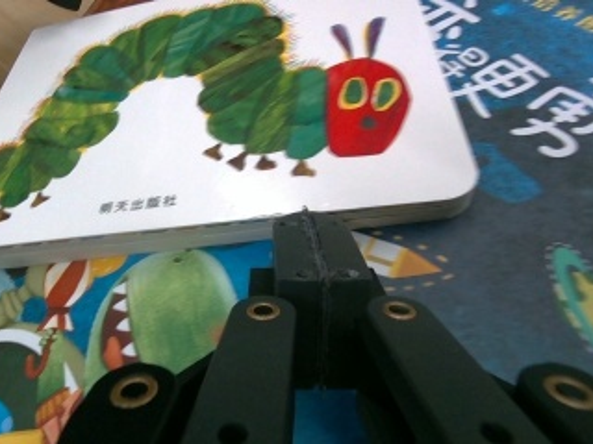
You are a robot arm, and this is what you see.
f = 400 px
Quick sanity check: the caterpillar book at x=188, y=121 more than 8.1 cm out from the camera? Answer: Yes
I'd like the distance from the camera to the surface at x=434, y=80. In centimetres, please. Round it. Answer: 12 cm
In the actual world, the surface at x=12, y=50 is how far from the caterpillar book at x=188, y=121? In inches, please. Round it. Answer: 10 in
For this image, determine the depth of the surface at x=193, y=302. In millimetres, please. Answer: 116 mm
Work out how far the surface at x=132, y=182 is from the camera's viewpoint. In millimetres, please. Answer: 114 mm
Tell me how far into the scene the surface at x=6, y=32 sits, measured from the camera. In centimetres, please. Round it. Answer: 30 cm
